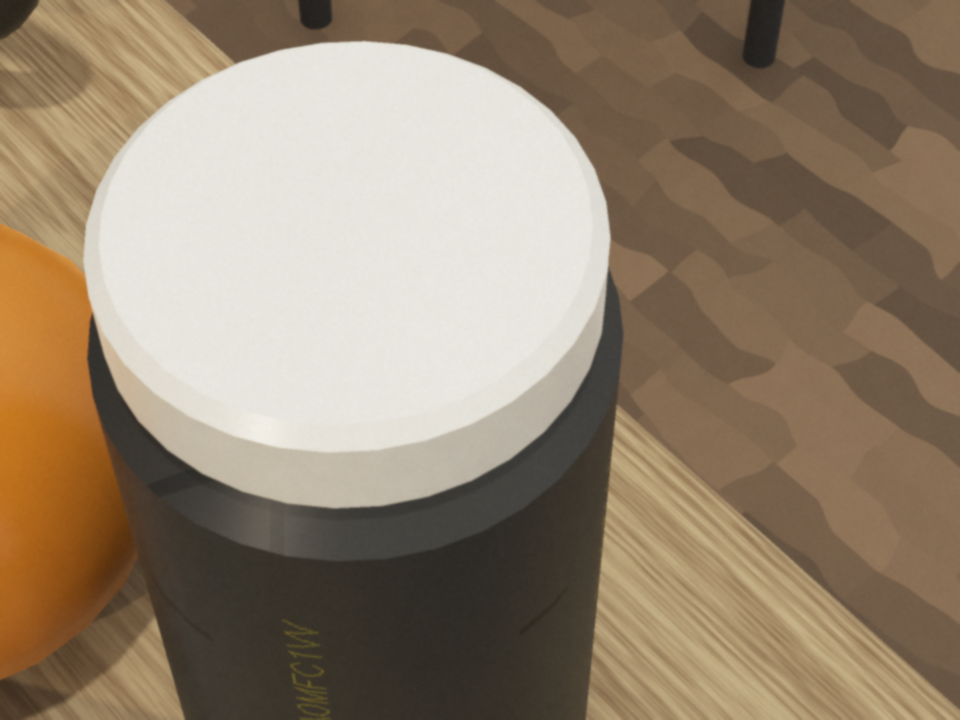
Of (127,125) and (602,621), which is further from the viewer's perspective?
(127,125)

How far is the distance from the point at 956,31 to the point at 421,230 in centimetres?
155.8

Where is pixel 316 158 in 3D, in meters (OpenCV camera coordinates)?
(-0.018, -0.023, 0.223)

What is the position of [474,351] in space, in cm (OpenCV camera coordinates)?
(-0.1, -0.1, 20.7)

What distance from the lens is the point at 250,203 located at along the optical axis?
0.22 m

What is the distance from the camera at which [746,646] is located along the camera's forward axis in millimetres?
330

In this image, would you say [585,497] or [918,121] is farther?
[918,121]

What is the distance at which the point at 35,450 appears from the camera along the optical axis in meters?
0.28

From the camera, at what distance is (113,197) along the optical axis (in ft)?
0.72

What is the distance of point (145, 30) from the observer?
0.41 metres

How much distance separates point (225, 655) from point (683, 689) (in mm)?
106

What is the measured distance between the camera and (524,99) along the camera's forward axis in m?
0.23

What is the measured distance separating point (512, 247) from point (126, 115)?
20.2 cm

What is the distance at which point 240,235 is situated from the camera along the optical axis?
21.6 centimetres

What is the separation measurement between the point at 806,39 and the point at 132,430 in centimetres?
152.7

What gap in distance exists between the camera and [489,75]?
0.23 meters

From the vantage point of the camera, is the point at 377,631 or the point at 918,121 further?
the point at 918,121
